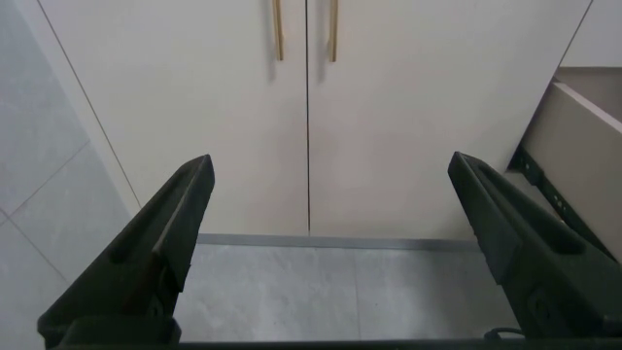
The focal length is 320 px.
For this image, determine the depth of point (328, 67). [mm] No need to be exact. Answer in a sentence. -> Point (328, 67) lies at roughly 538 millimetres from the camera.
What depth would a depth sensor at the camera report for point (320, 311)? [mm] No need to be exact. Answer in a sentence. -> Point (320, 311) has a depth from the camera of 813 millimetres.
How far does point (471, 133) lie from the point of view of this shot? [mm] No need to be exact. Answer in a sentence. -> Relative to the camera, point (471, 133) sits at a depth of 612 millimetres.
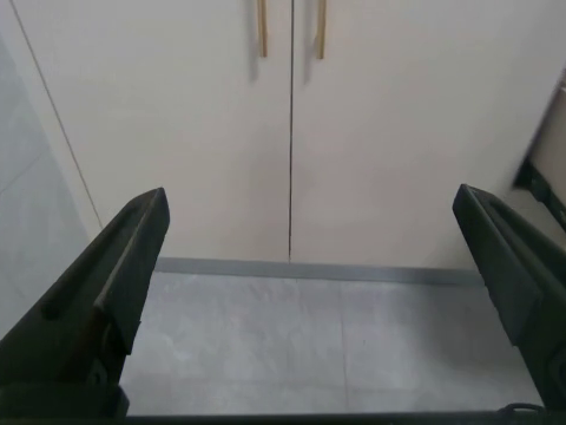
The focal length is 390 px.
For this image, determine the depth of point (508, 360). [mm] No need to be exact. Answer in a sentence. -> Point (508, 360) lies at roughly 832 millimetres from the camera.
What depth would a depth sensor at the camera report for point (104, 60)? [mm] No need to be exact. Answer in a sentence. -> Point (104, 60) has a depth from the camera of 613 millimetres.
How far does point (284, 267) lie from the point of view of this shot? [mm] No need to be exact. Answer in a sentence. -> Relative to the camera, point (284, 267) sits at a depth of 979 millimetres.
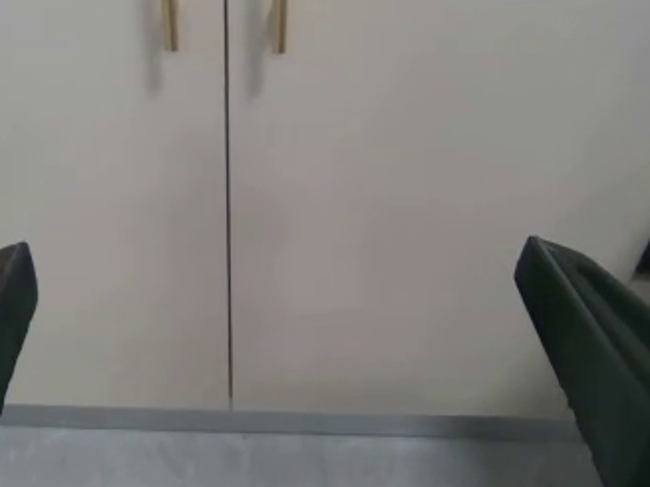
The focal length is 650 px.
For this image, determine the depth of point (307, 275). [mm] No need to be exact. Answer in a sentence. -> Point (307, 275) lies at roughly 688 millimetres from the camera.
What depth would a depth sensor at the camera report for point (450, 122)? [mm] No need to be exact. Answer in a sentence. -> Point (450, 122) has a depth from the camera of 598 millimetres.
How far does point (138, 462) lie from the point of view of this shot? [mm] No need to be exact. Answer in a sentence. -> Relative to the camera, point (138, 462) sits at a depth of 866 millimetres.
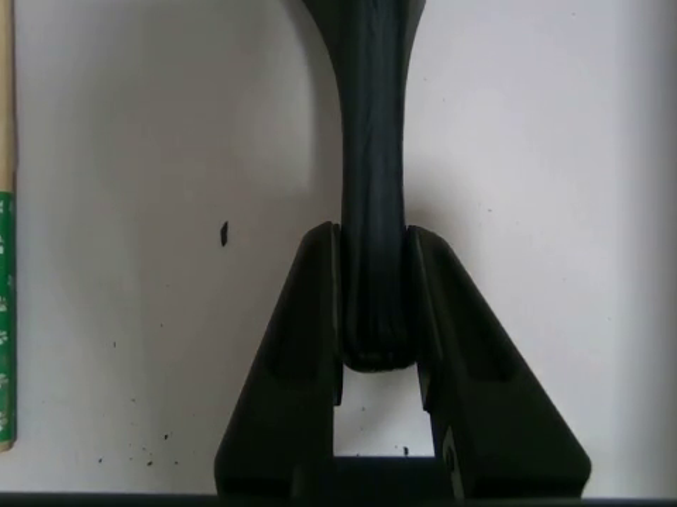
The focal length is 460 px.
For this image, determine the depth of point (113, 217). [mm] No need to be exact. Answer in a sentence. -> Point (113, 217) lies at roughly 146 millimetres from the camera.
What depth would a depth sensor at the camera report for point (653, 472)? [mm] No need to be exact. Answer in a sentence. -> Point (653, 472) has a depth from the camera of 164 millimetres.
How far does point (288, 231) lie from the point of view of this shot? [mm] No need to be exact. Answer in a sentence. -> Relative to the camera, point (288, 231) sits at a depth of 153 millimetres.
